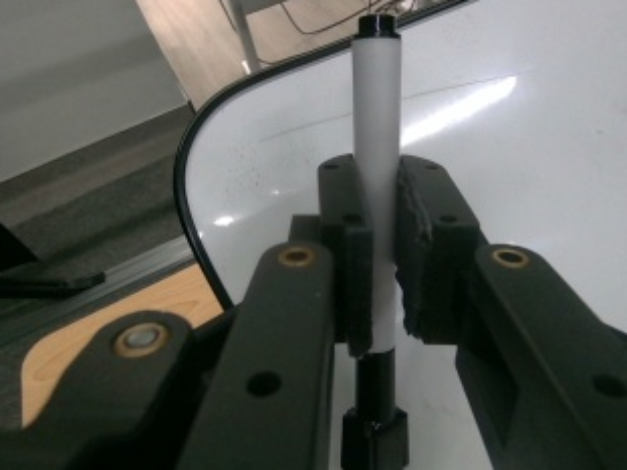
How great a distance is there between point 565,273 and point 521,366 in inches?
3.64

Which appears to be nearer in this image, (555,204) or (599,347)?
(599,347)

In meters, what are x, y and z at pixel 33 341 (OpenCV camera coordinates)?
(-0.710, 0.272, 1.170)

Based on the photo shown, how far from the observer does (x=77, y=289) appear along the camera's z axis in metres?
1.232

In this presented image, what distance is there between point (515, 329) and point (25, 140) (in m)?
1.649

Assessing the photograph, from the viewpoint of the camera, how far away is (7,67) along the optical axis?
1.245 metres

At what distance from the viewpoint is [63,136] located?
1.447 m

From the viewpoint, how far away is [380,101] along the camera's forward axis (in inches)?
3.80

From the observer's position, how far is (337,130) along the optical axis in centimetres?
12.5

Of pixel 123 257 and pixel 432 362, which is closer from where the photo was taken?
pixel 432 362

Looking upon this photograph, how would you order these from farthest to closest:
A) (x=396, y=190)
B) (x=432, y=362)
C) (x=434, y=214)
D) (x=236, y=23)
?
(x=236, y=23), (x=432, y=362), (x=396, y=190), (x=434, y=214)

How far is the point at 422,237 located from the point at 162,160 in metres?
1.529

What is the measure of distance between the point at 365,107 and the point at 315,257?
3.9 centimetres

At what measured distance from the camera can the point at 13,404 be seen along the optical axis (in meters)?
1.076

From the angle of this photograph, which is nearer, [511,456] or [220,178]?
[511,456]

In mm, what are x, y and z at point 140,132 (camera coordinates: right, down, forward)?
(-609, -364, 1598)

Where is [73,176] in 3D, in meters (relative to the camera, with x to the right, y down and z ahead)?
(-0.793, -0.195, 1.518)

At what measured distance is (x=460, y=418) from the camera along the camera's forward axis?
0.129m

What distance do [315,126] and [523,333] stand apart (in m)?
0.083

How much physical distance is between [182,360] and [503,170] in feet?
0.364

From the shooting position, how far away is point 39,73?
1.288 meters

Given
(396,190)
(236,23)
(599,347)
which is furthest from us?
(236,23)

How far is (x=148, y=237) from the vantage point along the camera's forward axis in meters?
1.321
